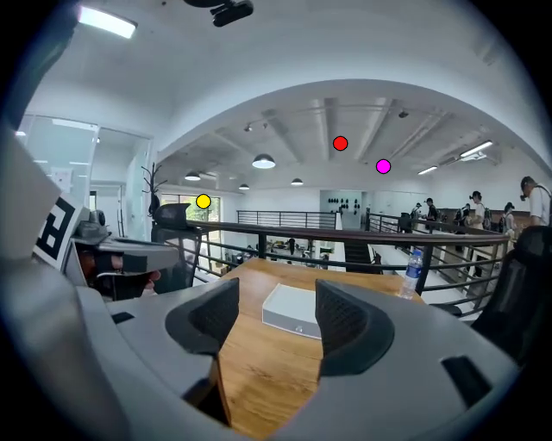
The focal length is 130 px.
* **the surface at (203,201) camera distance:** 5.87 metres
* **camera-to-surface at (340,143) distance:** 4.06 metres
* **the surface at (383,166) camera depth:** 4.39 metres
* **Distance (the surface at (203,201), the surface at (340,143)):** 6.51 metres
